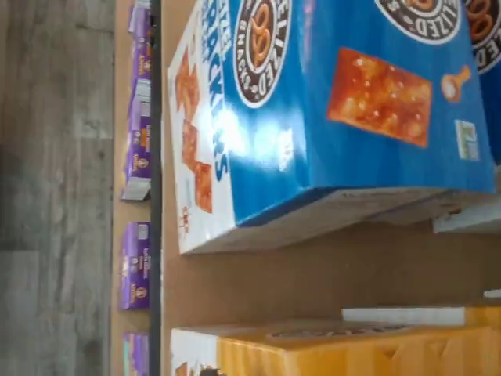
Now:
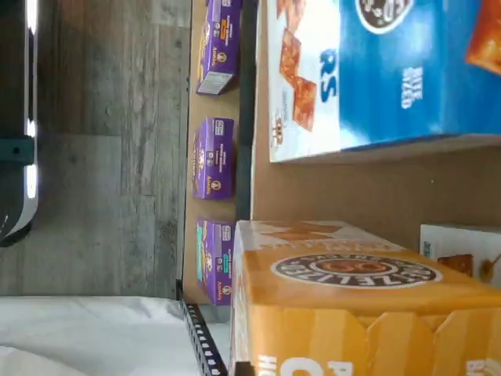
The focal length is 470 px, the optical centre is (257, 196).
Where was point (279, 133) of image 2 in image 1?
[186, 221]
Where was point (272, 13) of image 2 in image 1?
[174, 109]
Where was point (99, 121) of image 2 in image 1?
[14, 237]
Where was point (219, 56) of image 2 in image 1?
[140, 162]
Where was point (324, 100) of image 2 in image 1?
[219, 179]
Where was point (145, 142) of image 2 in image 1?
[65, 254]
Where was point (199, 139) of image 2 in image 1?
[122, 246]
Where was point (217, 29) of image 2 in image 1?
[137, 137]
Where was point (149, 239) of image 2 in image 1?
[69, 362]
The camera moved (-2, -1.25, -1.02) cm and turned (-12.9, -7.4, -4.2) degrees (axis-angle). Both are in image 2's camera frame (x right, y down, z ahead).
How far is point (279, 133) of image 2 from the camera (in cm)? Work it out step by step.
Match in image 1: (186, 221)
Lens distortion: small
Corrected for the turn = (186, 221) rotated by (12.9, 7.4, 4.2) degrees = (249, 112)
Parallax in x = 249 − 279 = -30 px
Pixels from centre = 249 − 257 = -8 px
Depth = (focal length × move right − pixels from centre × move ahead) / parallax = (470 × (-2) − (-8) × (-1.02)) / (-30) = (-940 − 8.16) / (-30) = -948.16 / (-30) = 31.6 cm
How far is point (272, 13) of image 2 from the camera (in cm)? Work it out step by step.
Match in image 1: (174, 109)
Lens distortion: small
Corrected for the turn = (174, 109) rotated by (12.9, 7.4, 4.2) degrees = (243, -9)
Parallax in x = 243 − 272 = -29 px
Pixels from centre = 243 − 257 = -14 px
Depth = (focal length × move right − pixels from centre × move ahead) / parallax = (470 × (-2) − (-14) × (-1.02)) / (-29) = (-940 − 14.28) / (-29) = -954.28 / (-29) = 32.9 cm
